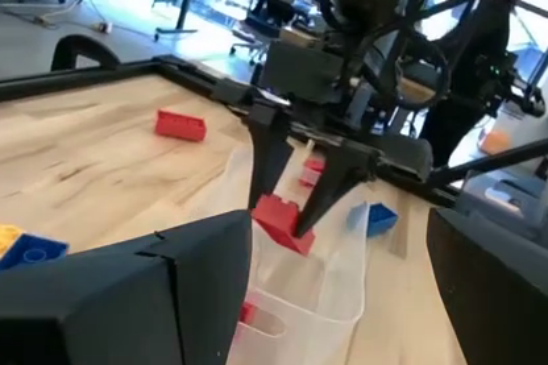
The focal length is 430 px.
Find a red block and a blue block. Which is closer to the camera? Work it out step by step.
Red block: pixel (179, 125), depth ≈ 56.4 cm
Blue block: pixel (32, 249), depth ≈ 28.8 cm
Comparison: 28.8 < 56.4
Closer to the camera: blue block
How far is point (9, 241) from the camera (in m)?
0.288
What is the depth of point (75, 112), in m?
0.528
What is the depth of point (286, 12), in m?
3.781
